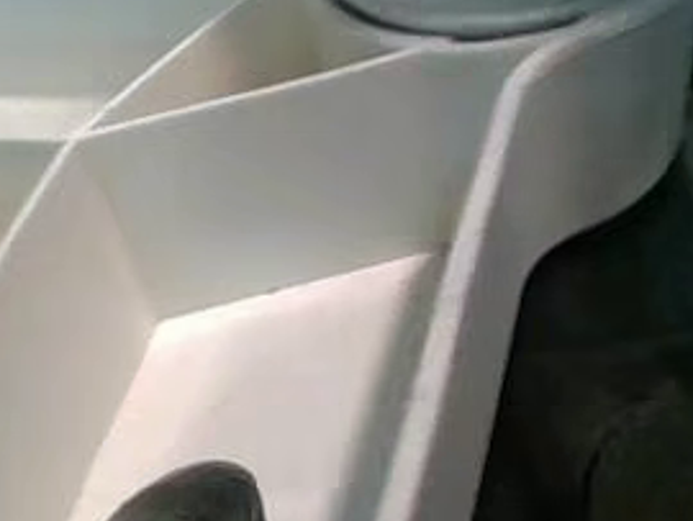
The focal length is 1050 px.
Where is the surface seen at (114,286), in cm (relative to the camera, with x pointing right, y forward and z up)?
(-3.7, 16.5, -0.4)

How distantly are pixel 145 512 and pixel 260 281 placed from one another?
0.300 feet

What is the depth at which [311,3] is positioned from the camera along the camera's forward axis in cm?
17.0

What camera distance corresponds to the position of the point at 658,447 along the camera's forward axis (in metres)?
0.089

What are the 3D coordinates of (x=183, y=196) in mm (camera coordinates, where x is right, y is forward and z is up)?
(-25, 163, 10)

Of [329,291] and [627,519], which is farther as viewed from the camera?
[329,291]

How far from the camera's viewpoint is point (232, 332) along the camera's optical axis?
170 millimetres

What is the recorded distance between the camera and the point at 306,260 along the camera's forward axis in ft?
0.547

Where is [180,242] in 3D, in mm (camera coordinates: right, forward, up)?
(-26, 168, 3)

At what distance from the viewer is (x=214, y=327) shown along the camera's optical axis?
6.75 inches

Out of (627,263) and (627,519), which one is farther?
(627,263)

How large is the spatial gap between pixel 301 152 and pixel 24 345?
1.92 inches

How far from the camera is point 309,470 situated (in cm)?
14.3

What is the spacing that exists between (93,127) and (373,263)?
0.047 metres

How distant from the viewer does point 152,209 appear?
16.4 centimetres

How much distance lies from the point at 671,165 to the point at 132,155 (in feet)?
0.289

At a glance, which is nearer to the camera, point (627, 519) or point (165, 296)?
point (627, 519)

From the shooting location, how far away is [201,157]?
15.9 cm

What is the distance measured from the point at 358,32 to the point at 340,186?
2.3cm

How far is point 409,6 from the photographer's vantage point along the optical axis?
15.0 centimetres

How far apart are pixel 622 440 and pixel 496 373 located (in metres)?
0.028
